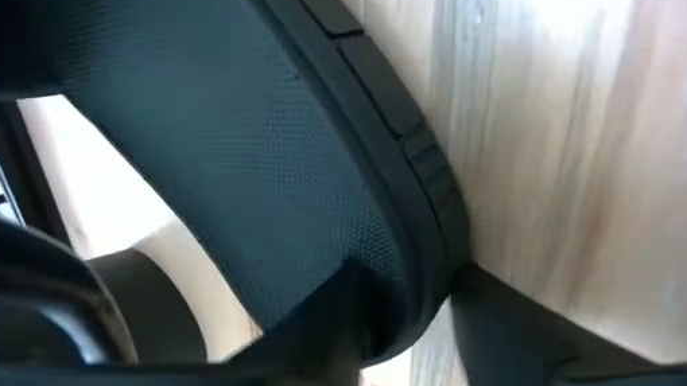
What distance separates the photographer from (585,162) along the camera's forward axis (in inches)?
2.70

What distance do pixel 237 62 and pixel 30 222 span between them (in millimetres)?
271

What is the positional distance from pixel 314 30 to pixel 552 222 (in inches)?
2.18

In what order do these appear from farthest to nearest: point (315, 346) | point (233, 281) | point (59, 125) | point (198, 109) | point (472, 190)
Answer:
point (59, 125) → point (233, 281) → point (198, 109) → point (472, 190) → point (315, 346)

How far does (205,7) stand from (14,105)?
22.9 centimetres

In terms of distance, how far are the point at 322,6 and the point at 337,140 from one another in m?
0.03

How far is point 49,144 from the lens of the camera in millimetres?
244

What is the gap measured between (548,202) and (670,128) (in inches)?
0.86

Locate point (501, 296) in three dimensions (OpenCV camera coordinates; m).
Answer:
(0.030, 0.019, 0.079)

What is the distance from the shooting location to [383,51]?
0.273ft

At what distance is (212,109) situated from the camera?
0.332 ft

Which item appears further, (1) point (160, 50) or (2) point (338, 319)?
(1) point (160, 50)

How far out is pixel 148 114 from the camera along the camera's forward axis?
11.9 cm

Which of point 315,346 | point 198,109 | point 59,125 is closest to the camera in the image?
point 315,346

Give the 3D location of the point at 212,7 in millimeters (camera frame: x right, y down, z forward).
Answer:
(-25, -36, 86)

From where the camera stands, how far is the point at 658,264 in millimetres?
67

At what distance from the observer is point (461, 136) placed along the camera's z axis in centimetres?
8.1

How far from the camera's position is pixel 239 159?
103mm

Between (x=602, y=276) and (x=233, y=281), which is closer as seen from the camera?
(x=602, y=276)

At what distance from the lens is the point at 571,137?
6.8 centimetres

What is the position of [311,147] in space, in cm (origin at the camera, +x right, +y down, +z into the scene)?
(-0.6, -0.9, 8.6)

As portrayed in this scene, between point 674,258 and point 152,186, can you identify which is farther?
point 152,186

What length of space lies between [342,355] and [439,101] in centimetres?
4.8
